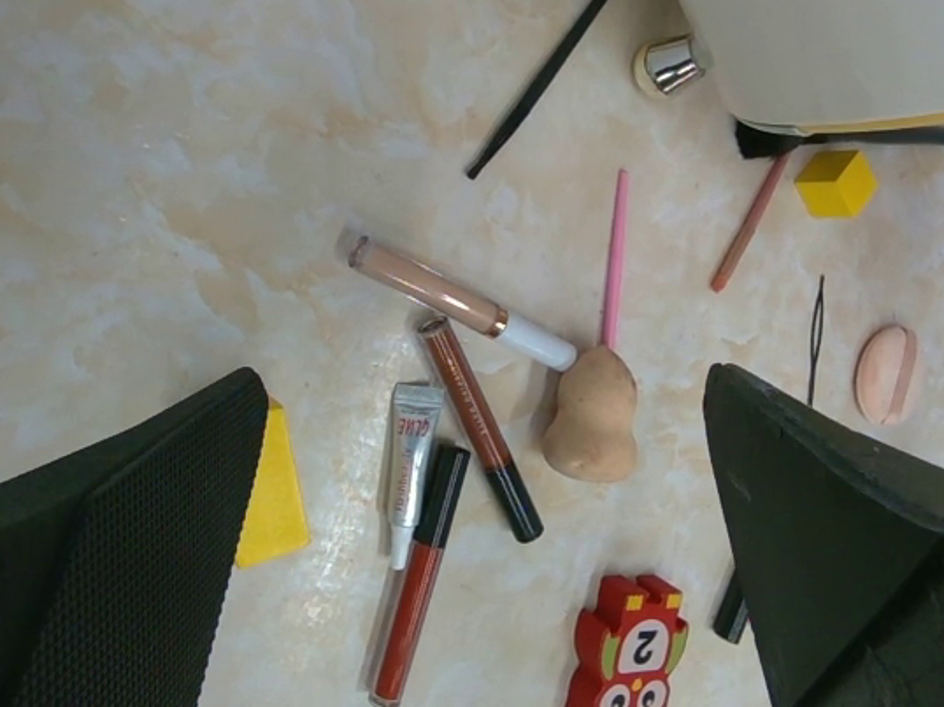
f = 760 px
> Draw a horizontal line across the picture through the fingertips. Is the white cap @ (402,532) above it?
no
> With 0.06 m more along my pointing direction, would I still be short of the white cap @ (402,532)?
no
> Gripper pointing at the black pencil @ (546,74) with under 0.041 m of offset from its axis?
no
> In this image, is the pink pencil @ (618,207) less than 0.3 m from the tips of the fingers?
yes
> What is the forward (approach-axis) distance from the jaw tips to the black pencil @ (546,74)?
approx. 0.186 m
